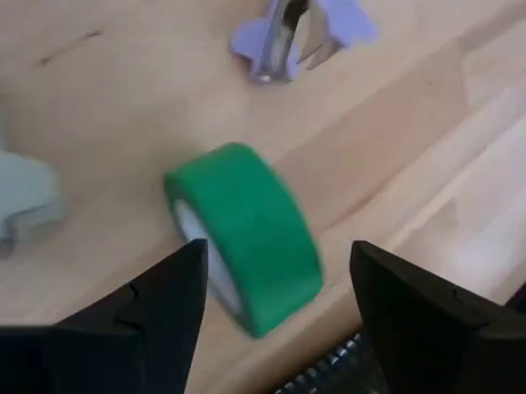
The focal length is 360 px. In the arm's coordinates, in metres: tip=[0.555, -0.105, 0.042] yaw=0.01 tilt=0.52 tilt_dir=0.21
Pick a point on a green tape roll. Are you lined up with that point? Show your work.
Green tape roll: at (233, 208)
Where the gripper would land: (284, 257)
Offset right in the image ≈ -0.015 m
Offset up in the image ≈ 0.016 m
Image right, in the arm's axes = (cos(yaw), sin(yaw)) = (cos(0.01), sin(0.01)) = (1.000, 0.010)
Image up, in the arm's axes = (-sin(yaw), cos(yaw)) = (-0.010, 1.000)
Move = offset right × image right + offset up × image up = -0.015 × (1.000, 0.010) + 0.016 × (-0.010, 1.000) = (-0.015, 0.016) m
Goal = tip + move = (0.555, -0.105) + (-0.015, 0.016) = (0.540, -0.089) m
Length of the move = √((-0.015)² + 0.016²) = 0.022 m
Lined up (within 0.02 m)? 0.022 ≥ 0.02, so no
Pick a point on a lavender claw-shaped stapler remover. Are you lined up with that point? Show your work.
Lavender claw-shaped stapler remover: at (338, 25)
Where the gripper would land: (284, 257)
Offset right in the image ≈ 0.023 m
Offset up in the image ≈ 0.069 m
Image right, in the arm's axes = (cos(yaw), sin(yaw)) = (cos(0.01), sin(0.01)) = (1.000, 0.010)
Image up, in the arm's axes = (-sin(yaw), cos(yaw)) = (-0.010, 1.000)
Move = offset right × image right + offset up × image up = 0.023 × (1.000, 0.010) + 0.069 × (-0.010, 1.000) = (0.022, 0.069) m
Goal = tip + move = (0.555, -0.105) + (0.022, 0.069) = (0.577, -0.036) m
Length of the move = √(0.022² + 0.069²) = 0.072 m
Lined up (within 0.02 m)? 0.072 ≥ 0.02, so no
